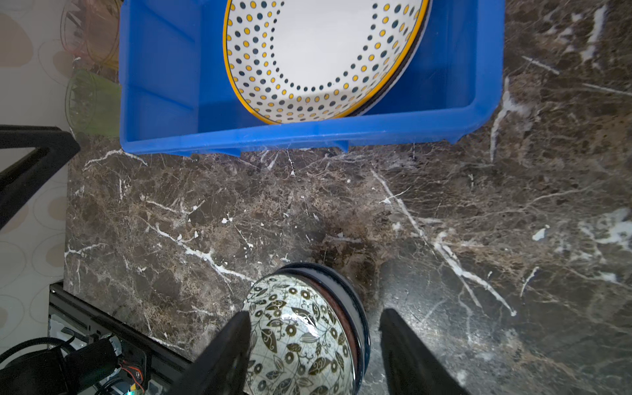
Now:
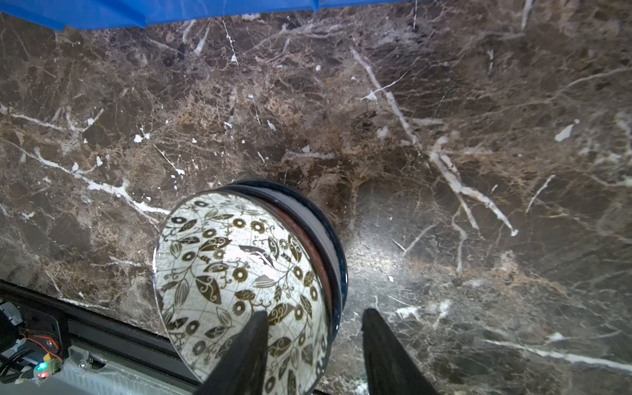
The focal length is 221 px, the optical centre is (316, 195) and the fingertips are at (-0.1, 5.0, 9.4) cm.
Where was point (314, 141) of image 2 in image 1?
[346, 229]
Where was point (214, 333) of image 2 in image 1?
[272, 376]
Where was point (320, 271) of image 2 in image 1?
[348, 334]
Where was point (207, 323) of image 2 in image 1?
[267, 366]
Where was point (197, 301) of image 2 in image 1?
[261, 348]
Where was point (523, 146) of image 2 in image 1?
[508, 243]
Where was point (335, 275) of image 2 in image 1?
[359, 338]
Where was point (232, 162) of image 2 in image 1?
[287, 240]
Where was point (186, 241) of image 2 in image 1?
[259, 302]
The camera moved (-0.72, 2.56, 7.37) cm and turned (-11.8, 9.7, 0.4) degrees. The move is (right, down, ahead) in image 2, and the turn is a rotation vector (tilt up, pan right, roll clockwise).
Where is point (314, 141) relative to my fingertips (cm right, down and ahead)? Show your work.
In image 1: (346, 229)
Lens distortion: small, but non-square pixels can throw off triangulation
Depth ≈ 18.2 cm
Right of the camera ≈ -0.1 cm
Down from the camera ≈ -4.2 cm
Offset = (right, down, depth) − fingertips = (-0.1, -4.2, 18.2) − (-0.1, 5.0, 9.4) = (0.0, -9.2, 8.8) cm
Would closing now pinch that exact spot? no
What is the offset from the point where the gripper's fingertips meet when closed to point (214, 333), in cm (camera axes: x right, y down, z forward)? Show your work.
In image 1: (272, 376)
Lens distortion: small
Corrected for the turn = (272, 376) rotated by (11.8, -9.7, -0.4) degrees = (241, 316)
Parallax in x = 241 − 214 = 27 px
Pixels from centre = 241 − 316 = -75 px
Depth = (focal length × move right − pixels from centre × move ahead) / parallax = (221 × (-0.72) − (-75) × 7.37) / 27 = (-159.12 − (-552.75)) / 27 = 393.63 / 27 = 14.6 cm
Right of the camera ≈ -6.7 cm
Down from the camera ≈ 8.5 cm
Offset = (right, down, depth) − fingertips = (-6.7, 8.5, 14.6) − (-0.1, 5.0, 9.4) = (-6.6, 3.5, 5.2) cm
Would closing now pinch that exact spot? no
